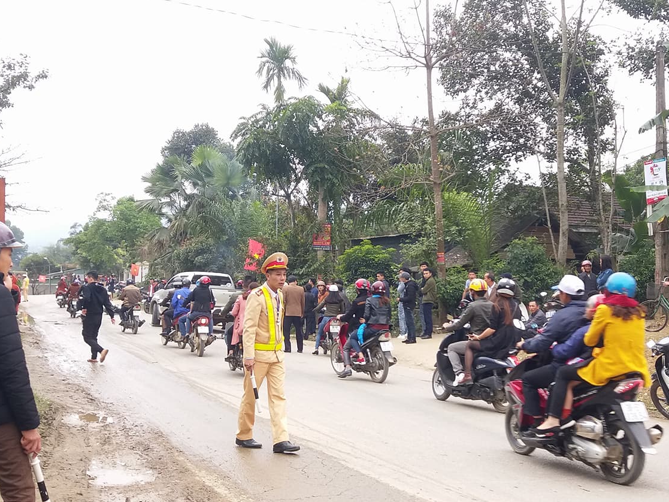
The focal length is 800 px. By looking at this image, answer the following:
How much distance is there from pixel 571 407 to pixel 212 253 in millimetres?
33319

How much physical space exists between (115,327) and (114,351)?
31.4 ft

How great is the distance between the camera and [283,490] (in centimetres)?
654

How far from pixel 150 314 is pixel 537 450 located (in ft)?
104

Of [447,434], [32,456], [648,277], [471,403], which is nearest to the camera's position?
[32,456]

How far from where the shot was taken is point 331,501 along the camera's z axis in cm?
618

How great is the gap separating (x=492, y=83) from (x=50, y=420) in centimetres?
2078

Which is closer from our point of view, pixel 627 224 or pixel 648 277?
pixel 648 277

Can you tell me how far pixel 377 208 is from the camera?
90.4ft

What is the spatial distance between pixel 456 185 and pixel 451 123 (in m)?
2.37

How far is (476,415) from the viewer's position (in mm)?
10333

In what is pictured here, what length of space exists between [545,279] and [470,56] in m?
8.11

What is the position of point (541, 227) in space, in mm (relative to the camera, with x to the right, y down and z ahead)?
(7746, -866, 29610)

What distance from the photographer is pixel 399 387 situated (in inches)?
515

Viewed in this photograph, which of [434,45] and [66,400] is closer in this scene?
[66,400]

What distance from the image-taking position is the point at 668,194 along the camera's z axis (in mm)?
17387

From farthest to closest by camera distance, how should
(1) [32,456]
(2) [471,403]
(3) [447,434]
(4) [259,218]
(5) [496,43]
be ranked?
(4) [259,218], (5) [496,43], (2) [471,403], (3) [447,434], (1) [32,456]

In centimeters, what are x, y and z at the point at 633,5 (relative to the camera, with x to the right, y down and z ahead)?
(933, -765, 2444)

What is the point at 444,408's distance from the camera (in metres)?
10.9

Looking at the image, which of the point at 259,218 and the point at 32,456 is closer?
the point at 32,456

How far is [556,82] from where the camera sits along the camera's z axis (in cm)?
2672

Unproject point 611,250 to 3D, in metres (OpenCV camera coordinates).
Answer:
(8.25, -0.01, 23.44)

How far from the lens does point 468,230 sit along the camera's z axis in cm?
2415
